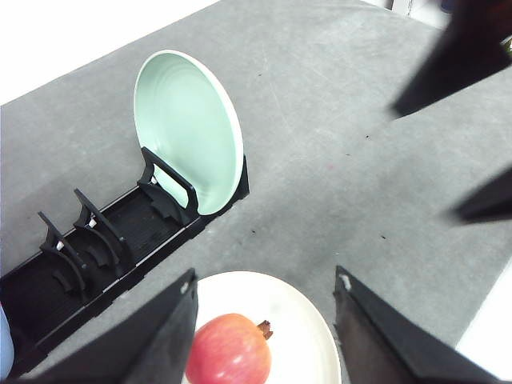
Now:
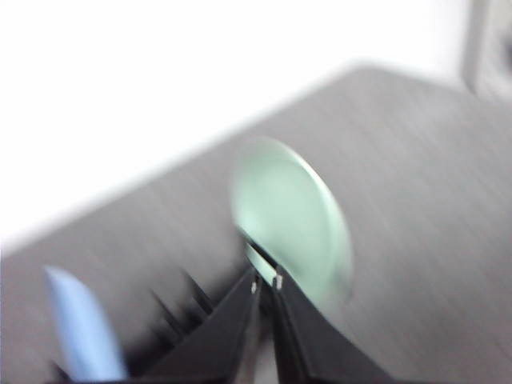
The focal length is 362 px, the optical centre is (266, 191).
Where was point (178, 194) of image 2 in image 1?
[69, 109]
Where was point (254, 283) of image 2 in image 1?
on the gripper
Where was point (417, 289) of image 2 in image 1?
[319, 198]
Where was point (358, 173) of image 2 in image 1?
[270, 87]
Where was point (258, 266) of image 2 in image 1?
[163, 184]
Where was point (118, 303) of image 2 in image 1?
[5, 230]
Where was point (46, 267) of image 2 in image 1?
out of view
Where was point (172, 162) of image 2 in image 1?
[61, 73]
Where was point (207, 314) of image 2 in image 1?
[107, 234]
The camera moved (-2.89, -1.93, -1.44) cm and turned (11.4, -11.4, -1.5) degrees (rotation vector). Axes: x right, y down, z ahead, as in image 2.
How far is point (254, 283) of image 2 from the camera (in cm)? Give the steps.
Same point in image 1: it moves with the camera, so can't triangulate
Depth by eye ~ 10.9 cm
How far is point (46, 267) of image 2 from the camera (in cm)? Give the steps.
Same point in image 1: out of view, so can't triangulate
Depth by eye ~ 61.5 cm
